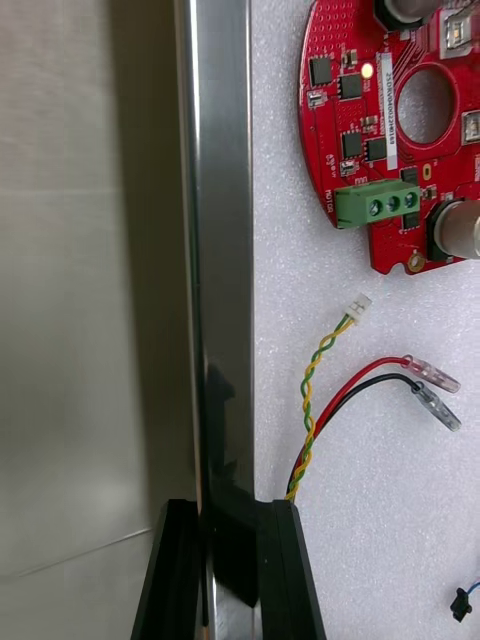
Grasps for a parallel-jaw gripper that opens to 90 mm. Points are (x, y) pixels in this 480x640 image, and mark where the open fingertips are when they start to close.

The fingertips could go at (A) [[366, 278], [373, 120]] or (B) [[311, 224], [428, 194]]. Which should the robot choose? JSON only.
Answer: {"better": "A", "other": "blocked"}

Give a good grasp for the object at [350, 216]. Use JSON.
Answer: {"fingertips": [[317, 226], [424, 182]]}

